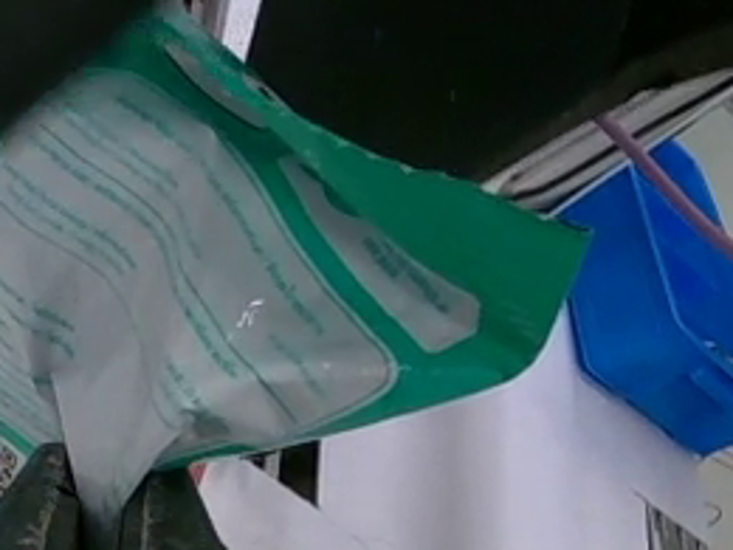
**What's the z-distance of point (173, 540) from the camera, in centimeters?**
From the lens, point (173, 540) is about 10.3 cm away.

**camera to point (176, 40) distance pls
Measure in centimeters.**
The z-distance from the camera to point (176, 40) is 12.7 cm.

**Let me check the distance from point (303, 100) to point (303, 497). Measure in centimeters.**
The vector from point (303, 100) to point (303, 497) has a length of 45.8 cm.

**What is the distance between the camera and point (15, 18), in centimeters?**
Point (15, 18) sits 9.0 cm from the camera.

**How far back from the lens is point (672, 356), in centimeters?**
In camera coordinates, point (672, 356) has a depth of 92.9 cm.

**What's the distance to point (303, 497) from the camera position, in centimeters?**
Seen from the camera, point (303, 497) lies at a depth of 60.8 cm.

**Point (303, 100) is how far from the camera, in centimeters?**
The camera sees point (303, 100) at a depth of 17.6 cm.

